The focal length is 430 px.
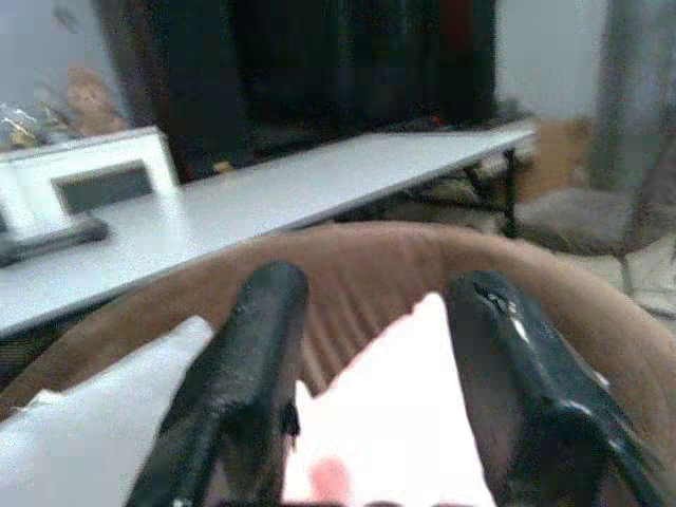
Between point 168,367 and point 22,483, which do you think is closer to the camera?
point 22,483

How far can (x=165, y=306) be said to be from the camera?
1.857 ft

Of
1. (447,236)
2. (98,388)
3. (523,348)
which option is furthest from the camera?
(447,236)

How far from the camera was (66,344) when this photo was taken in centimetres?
52.9

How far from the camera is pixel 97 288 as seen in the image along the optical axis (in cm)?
63.9

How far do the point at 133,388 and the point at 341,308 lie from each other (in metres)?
0.30

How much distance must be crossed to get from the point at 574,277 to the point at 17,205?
124.3 centimetres

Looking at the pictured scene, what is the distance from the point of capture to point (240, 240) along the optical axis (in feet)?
2.44

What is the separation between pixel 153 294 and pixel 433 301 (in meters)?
0.39

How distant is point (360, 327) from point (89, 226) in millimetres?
623

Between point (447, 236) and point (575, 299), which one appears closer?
point (575, 299)

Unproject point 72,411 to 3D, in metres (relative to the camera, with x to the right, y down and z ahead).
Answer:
(-0.220, 0.129, 0.352)

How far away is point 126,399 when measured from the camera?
37.3 centimetres

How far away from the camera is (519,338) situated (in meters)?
0.07

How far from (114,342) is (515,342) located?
56.2 centimetres

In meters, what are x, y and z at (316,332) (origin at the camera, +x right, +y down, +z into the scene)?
(-0.035, 0.109, 0.598)

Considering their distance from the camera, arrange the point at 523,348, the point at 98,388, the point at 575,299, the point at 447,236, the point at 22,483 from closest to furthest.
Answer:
the point at 523,348
the point at 22,483
the point at 98,388
the point at 575,299
the point at 447,236

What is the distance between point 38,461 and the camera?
0.32 meters

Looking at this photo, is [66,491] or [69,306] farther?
[69,306]

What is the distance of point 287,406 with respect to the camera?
74mm

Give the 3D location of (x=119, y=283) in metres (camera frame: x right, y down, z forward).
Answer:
(-0.331, 0.045, 0.643)

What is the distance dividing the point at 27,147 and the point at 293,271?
1416 mm

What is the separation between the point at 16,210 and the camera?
1.08 m
